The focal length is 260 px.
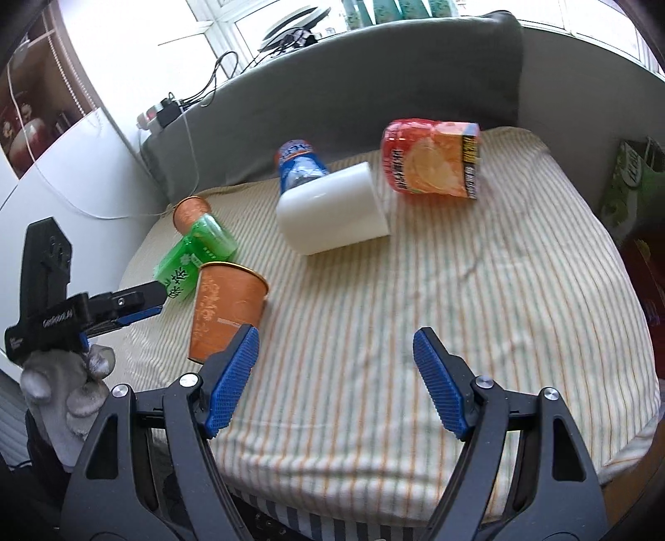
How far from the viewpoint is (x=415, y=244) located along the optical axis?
236mm

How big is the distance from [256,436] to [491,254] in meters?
0.251

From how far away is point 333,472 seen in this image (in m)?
0.131

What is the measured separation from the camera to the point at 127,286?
0.418 m

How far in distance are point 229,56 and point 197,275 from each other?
1153 millimetres

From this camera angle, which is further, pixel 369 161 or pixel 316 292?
pixel 369 161

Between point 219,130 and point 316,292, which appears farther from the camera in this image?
point 219,130

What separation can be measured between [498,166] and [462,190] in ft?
0.330

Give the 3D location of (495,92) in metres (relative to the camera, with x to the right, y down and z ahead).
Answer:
(0.258, -0.273, 0.281)

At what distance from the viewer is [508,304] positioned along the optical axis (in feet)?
0.535

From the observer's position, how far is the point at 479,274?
189mm

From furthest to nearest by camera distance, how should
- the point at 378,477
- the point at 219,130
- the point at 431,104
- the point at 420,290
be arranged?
1. the point at 219,130
2. the point at 431,104
3. the point at 420,290
4. the point at 378,477

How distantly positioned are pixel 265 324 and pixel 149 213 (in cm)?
59.6

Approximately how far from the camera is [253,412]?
0.593ft

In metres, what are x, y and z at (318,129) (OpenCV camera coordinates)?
(-0.028, -0.234, 0.406)

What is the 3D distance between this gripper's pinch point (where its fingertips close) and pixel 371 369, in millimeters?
67

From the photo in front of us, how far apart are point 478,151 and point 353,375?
0.753 ft

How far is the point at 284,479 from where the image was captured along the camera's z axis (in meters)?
0.136

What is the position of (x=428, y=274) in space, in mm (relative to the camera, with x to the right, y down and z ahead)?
(80, 10, 209)

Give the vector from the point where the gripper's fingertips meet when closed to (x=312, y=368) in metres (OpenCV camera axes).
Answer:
(-0.018, 0.047, 0.063)

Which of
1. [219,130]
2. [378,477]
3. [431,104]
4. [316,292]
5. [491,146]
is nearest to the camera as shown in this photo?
[378,477]

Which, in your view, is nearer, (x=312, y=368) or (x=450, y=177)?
(x=312, y=368)

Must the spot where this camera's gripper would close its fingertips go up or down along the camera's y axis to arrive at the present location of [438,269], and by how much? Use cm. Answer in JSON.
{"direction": "up", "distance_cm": 3.1}

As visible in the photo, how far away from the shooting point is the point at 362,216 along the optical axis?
21.7 centimetres

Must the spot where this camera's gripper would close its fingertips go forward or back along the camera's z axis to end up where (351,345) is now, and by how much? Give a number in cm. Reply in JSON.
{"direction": "forward", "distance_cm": 6.4}

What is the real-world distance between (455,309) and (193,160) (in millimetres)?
577

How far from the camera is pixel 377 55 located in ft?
0.946
